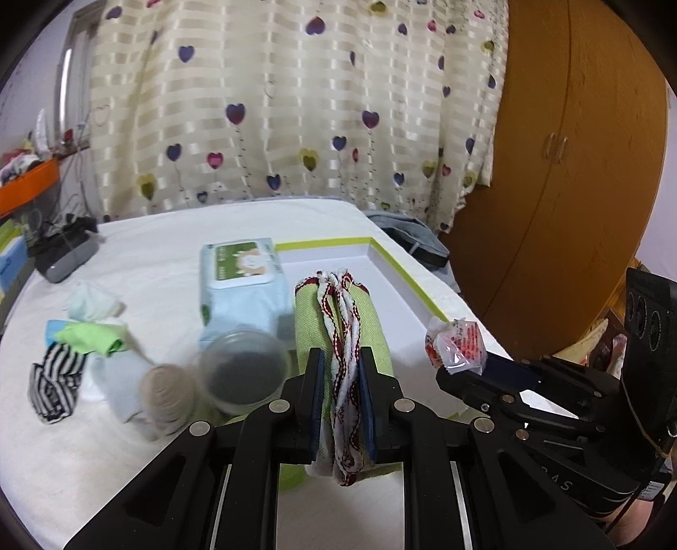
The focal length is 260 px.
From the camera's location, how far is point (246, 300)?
0.216 m

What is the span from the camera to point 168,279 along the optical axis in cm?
30.7

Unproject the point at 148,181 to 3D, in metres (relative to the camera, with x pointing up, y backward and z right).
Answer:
(0.268, -0.490, -0.479)

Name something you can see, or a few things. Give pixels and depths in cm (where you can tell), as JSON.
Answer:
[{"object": "clear round container", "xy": [245, 368]}, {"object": "folded green cloth", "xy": [378, 334], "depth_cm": 12.9}, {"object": "white bed", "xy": [148, 253], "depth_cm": 34.3}]

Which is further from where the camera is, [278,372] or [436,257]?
[436,257]

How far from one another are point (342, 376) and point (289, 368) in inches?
3.14

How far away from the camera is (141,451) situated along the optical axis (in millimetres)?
139

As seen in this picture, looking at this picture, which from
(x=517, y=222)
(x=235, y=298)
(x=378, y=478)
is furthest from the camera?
(x=517, y=222)

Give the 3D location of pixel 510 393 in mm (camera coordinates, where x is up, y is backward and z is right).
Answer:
(-55, -105, 90)

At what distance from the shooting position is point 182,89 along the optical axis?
0.408 metres

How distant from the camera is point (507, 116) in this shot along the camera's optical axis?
0.663 meters

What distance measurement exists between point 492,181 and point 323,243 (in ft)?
2.788

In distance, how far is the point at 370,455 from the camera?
0.218ft

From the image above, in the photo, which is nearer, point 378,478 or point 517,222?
point 378,478

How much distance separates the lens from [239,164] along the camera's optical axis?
2.122ft

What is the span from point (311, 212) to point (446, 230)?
27.77 inches

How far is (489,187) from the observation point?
849 mm

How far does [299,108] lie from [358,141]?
0.230 metres
